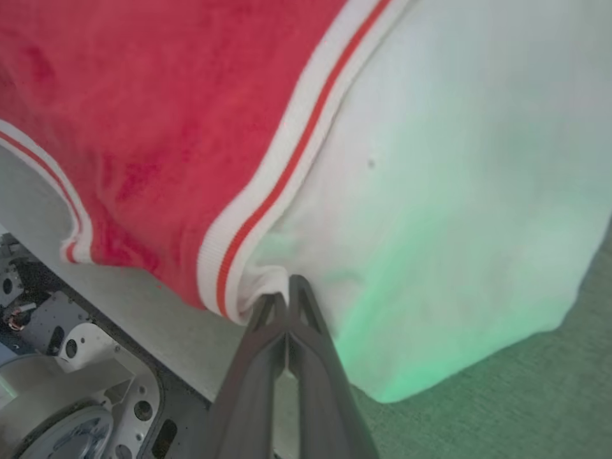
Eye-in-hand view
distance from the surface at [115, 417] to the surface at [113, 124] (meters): 0.324
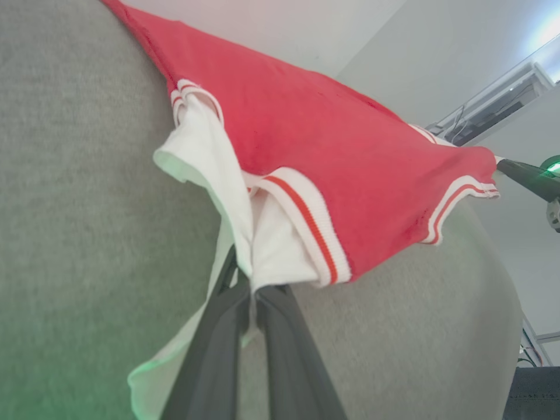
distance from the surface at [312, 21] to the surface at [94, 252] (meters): 0.447
